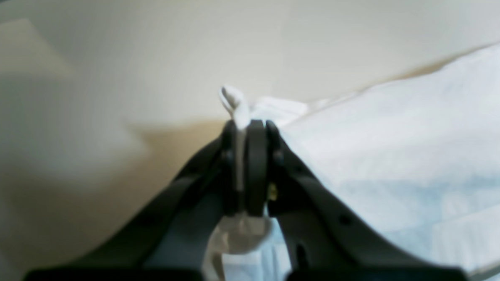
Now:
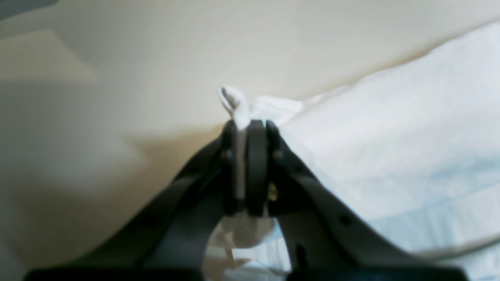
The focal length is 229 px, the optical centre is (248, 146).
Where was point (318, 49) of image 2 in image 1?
[325, 51]
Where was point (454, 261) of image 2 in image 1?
out of view
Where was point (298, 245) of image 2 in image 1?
on the gripper
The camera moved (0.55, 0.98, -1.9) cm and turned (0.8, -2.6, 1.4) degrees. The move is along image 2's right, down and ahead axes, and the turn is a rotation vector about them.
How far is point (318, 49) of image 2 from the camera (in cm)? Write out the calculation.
Same point in image 1: (325, 51)
Lens distortion: small
With the camera's turn undone = (325, 51) rotated by (-0.8, 2.6, -1.4) degrees = (334, 51)
Parallax in x = 334 - 318 = 16 px
Pixels from centre = 334 - 248 = 86 px
Depth = (focal length * move right - pixels from centre * move ahead) / parallax = (229 * 0.55 - 86 * (-1.9)) / 16 = (125.95 - (-163.4)) / 16 = 289.35 / 16 = 18.1 cm
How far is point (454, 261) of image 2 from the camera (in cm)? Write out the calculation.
Same point in image 1: out of view, so can't triangulate
Depth ~ 15.4 cm
